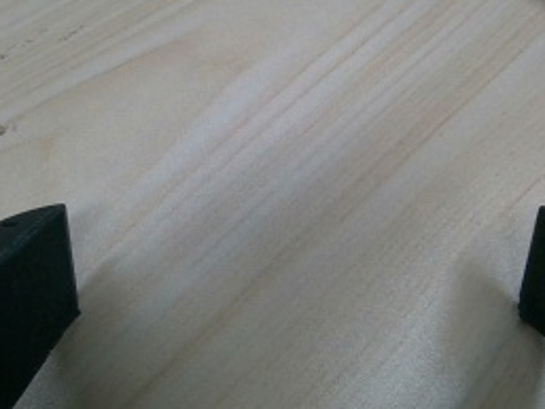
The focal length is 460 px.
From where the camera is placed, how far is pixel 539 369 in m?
0.09

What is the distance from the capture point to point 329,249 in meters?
0.10

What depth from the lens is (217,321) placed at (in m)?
0.10

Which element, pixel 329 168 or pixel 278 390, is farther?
pixel 329 168

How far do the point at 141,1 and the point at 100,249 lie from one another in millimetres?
79

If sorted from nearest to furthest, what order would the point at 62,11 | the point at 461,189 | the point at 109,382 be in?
the point at 109,382 → the point at 461,189 → the point at 62,11

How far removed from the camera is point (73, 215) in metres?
0.10

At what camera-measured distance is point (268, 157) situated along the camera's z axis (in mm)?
112

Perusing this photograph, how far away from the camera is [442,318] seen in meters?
0.10

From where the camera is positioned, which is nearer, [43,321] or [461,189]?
[43,321]

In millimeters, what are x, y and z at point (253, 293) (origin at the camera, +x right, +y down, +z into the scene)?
(-4, 19, 98)

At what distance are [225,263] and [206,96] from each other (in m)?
0.05

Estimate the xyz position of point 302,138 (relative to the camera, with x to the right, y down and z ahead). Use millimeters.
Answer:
(7, -17, 115)

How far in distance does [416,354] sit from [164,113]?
0.268 feet

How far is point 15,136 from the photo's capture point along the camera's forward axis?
11.3cm

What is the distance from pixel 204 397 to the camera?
0.294 ft

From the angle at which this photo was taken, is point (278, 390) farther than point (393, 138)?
No

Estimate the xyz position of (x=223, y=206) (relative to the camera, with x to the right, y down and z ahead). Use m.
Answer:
(-0.011, 0.000, 0.107)

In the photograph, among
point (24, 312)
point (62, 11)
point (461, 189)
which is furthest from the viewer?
point (62, 11)

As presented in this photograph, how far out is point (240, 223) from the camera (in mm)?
105

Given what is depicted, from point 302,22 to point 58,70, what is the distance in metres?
0.07

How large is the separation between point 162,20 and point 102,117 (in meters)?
0.04
